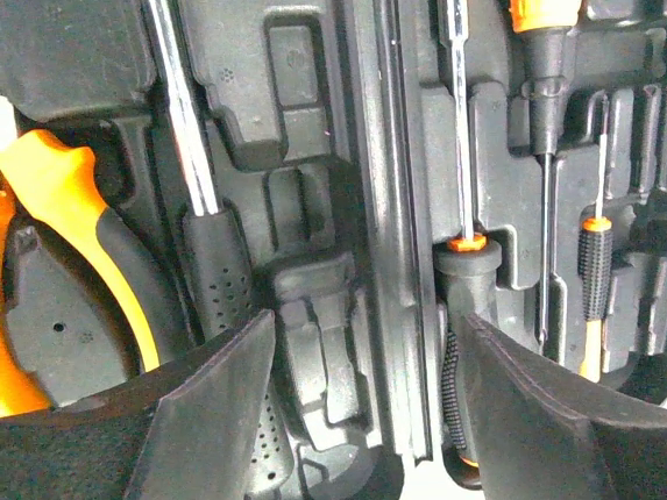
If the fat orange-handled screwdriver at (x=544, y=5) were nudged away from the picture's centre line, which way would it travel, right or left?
right
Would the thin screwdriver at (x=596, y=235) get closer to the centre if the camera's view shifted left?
no
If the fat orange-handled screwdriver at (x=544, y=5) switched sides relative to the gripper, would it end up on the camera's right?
no
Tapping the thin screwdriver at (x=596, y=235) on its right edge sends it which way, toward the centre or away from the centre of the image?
toward the centre
